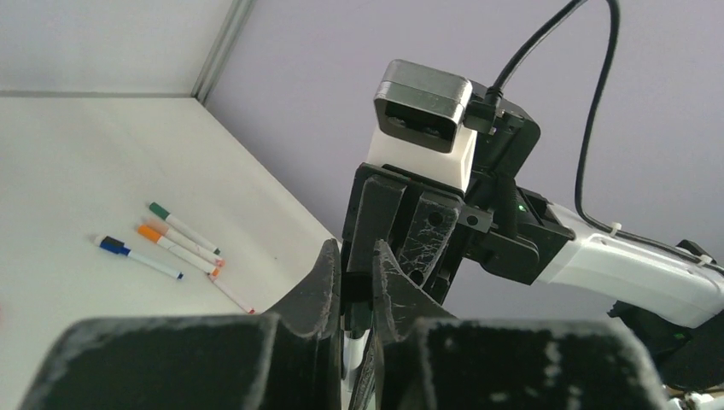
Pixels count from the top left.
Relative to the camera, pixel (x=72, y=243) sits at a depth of 436 mm.
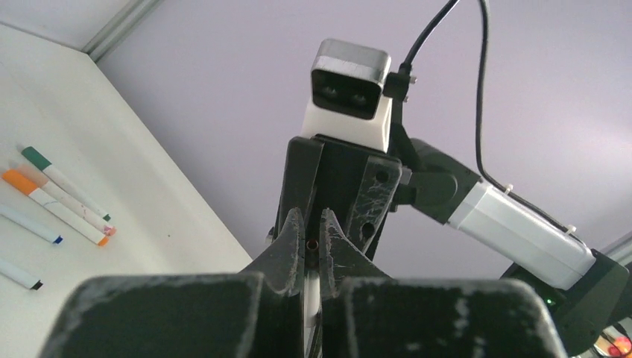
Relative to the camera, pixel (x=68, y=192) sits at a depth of 388 mm.
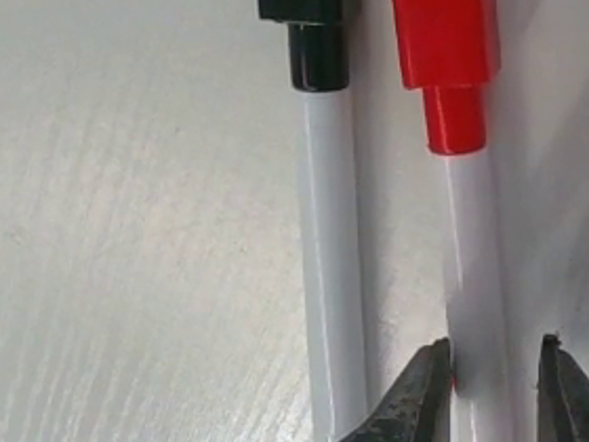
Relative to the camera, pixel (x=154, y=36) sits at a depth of 157 mm.
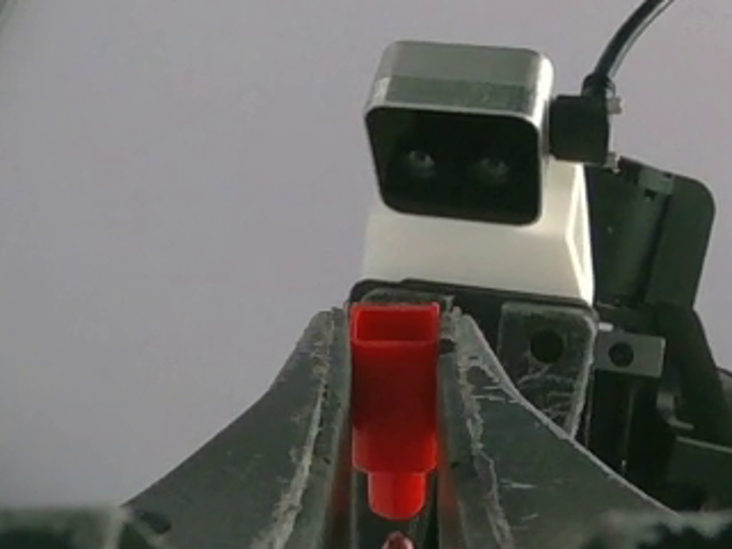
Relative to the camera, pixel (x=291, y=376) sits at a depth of 119 mm.
